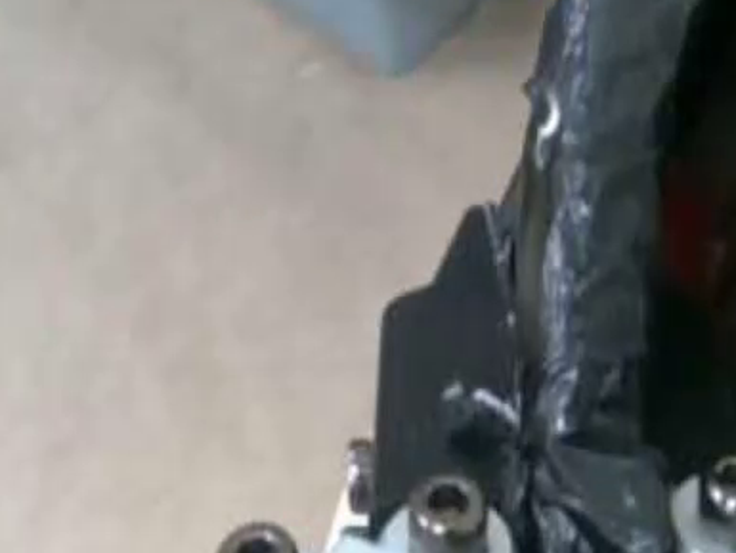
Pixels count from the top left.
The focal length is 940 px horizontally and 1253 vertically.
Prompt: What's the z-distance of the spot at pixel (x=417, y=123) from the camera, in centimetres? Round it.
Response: 60

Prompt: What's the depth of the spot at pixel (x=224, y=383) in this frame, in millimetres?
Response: 523

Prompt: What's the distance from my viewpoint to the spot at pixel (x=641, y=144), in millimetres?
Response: 118

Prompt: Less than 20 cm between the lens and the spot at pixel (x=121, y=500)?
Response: no

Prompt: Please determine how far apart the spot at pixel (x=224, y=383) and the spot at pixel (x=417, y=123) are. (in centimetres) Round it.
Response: 18

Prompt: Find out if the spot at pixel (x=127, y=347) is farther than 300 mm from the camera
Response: yes

